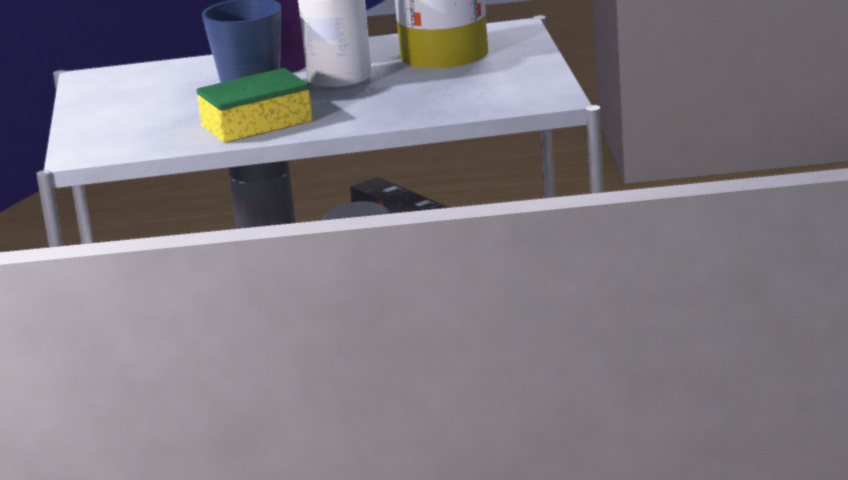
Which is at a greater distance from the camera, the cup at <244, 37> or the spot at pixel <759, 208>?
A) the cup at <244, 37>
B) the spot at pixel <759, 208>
A)

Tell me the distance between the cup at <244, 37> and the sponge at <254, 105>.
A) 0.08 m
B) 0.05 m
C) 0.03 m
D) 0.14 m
A)

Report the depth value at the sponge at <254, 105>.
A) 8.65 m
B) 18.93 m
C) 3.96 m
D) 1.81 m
D)

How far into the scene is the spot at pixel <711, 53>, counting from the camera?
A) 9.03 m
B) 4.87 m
B)

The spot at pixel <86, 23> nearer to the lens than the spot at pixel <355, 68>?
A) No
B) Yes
A)

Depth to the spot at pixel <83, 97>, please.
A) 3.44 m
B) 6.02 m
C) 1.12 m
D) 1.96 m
D)

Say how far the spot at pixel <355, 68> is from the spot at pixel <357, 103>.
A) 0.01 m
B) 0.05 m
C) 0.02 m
B)

